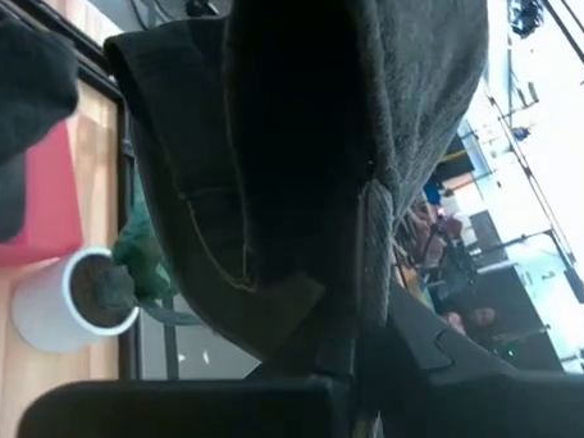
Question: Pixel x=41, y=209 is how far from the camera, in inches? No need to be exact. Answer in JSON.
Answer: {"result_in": 18}

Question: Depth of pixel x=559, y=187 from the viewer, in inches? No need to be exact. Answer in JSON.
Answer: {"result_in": 137}

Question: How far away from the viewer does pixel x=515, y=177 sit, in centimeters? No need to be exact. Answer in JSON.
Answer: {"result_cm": 369}

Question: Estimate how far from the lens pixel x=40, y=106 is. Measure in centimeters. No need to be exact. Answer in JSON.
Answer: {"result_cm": 39}

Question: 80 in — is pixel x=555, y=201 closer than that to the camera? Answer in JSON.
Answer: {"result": false}

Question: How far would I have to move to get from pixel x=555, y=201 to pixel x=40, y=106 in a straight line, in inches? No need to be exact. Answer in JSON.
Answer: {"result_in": 159}

